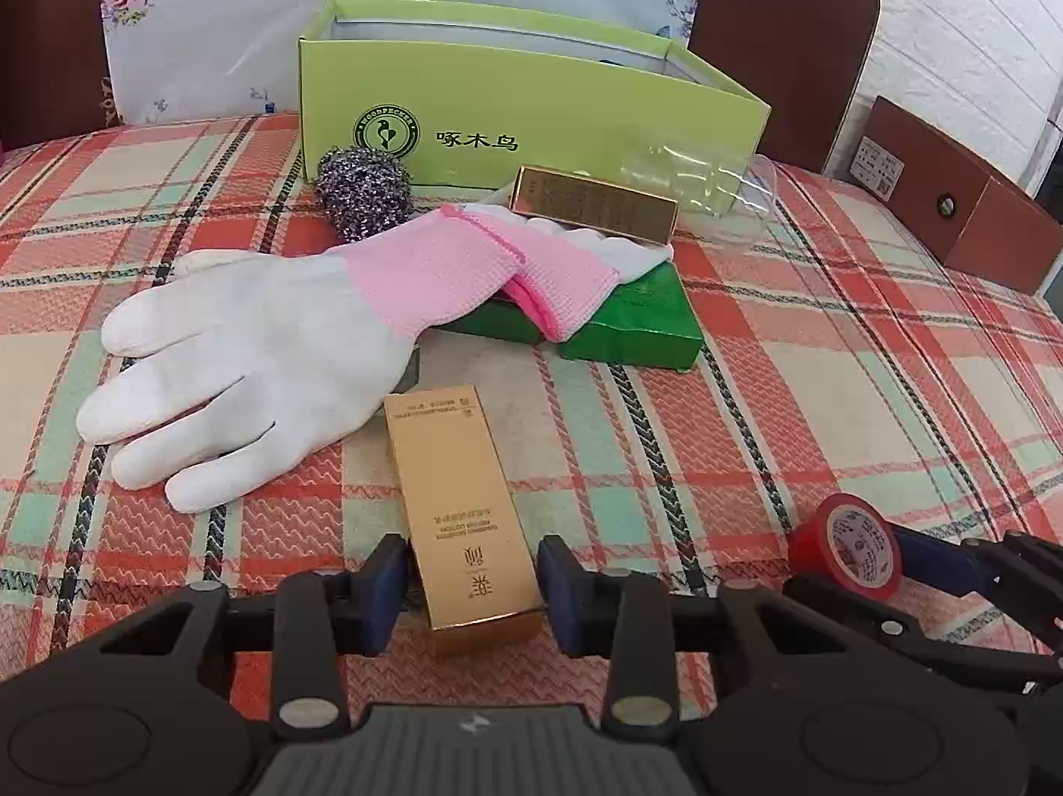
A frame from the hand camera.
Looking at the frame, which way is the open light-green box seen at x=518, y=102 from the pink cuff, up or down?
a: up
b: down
a: up
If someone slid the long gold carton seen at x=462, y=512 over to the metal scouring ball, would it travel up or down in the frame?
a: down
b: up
b: up
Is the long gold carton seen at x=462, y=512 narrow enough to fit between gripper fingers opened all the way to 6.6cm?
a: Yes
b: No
a: Yes
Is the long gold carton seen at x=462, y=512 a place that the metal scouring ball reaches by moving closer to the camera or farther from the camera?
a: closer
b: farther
a: closer
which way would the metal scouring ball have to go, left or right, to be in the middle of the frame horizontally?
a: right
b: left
a: right
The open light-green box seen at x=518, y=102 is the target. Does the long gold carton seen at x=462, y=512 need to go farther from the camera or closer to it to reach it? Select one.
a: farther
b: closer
a: farther
